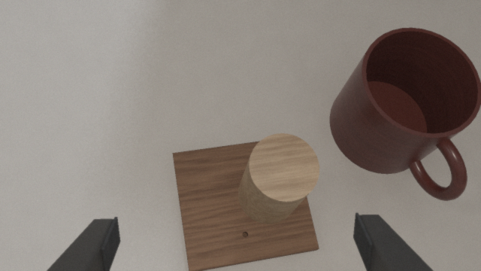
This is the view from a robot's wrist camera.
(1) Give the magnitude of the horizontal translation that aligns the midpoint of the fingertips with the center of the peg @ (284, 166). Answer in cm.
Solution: 6.6 centimeters
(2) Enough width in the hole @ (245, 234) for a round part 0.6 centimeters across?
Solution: no
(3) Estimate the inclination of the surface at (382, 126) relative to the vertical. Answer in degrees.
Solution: 0°
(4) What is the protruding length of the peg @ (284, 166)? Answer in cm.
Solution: 6.8 centimeters
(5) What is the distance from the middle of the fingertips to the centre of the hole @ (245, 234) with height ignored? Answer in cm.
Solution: 3.2 centimeters
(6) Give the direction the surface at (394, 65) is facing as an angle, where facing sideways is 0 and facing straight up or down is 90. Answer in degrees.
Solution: 0°
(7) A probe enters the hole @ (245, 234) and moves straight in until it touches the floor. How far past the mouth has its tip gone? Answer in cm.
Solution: 0.4 centimeters
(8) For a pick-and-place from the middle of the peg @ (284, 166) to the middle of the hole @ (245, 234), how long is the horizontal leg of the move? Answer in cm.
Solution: 3.4 centimeters
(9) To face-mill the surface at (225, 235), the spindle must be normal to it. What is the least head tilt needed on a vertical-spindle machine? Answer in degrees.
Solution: 0°
